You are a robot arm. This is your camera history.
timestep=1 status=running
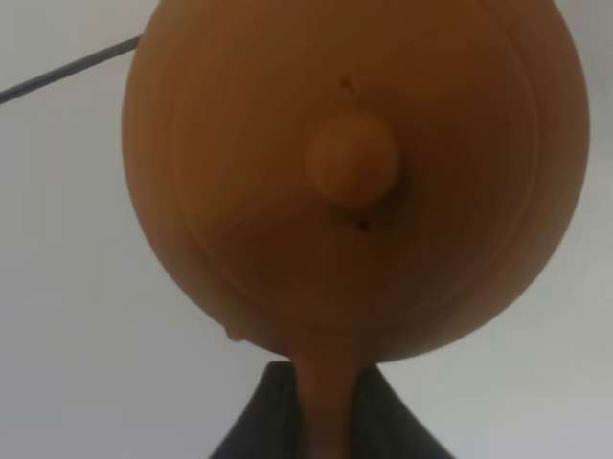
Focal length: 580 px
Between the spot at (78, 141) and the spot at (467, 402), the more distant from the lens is the spot at (467, 402).
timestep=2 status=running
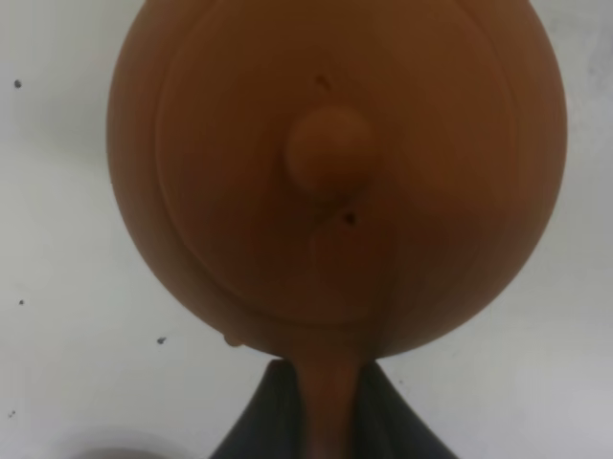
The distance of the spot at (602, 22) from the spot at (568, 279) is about 97 mm.
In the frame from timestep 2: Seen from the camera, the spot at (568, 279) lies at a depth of 233 mm.
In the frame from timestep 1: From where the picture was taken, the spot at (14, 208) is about 269 mm away.
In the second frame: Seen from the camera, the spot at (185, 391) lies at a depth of 289 mm.
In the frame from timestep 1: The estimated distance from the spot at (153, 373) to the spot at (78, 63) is 157 mm.
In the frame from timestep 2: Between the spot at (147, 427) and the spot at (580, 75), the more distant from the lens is the spot at (147, 427).
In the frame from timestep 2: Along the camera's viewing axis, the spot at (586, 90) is 201 mm out.
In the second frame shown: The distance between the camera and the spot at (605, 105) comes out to 203 mm.
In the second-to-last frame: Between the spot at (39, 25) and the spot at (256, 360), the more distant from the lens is the spot at (256, 360).
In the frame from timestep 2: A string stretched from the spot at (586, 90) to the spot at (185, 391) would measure 219 mm.
